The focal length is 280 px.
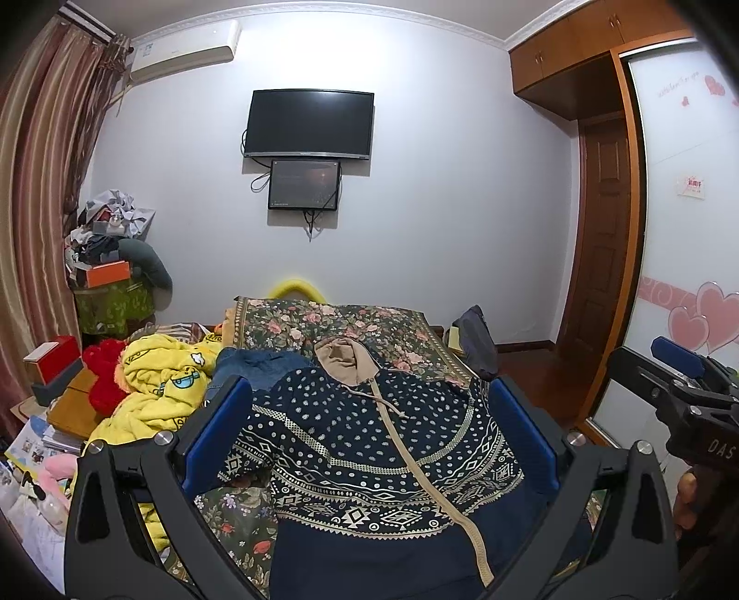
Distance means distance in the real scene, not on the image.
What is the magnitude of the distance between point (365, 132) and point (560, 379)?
209.5 centimetres

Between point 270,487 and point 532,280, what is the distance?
85.55 inches

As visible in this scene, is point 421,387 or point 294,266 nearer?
point 421,387

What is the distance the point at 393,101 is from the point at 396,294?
123.2 centimetres

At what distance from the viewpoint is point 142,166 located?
4.154 ft

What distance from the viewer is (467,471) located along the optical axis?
14.59 inches

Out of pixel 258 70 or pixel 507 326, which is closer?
pixel 258 70

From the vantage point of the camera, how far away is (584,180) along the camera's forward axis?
1631 millimetres

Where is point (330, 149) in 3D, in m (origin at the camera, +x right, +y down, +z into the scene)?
(-0.219, -0.814, 1.410)

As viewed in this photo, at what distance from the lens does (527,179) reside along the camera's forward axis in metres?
1.710

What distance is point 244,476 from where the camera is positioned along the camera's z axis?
1.195 feet

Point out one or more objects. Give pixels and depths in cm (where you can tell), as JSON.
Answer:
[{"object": "floral bedspread", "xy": [333, 323], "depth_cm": 94.8}, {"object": "navy hooded jacket", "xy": [369, 443], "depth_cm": 44.5}, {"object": "yellow garment", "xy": [156, 378], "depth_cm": 50.2}, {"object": "blue cloth", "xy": [259, 364], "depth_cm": 59.0}, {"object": "red plush", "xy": [106, 374]}, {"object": "dark bag", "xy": [480, 346], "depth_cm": 167.2}]

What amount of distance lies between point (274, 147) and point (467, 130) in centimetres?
121.8

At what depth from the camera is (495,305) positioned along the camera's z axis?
1937 millimetres

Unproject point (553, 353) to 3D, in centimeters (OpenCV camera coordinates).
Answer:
(158.0, 49.0, 203.4)

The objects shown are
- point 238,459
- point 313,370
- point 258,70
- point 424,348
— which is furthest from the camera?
point 258,70

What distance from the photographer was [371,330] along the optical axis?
2.952 ft

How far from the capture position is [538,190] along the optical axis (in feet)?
5.729
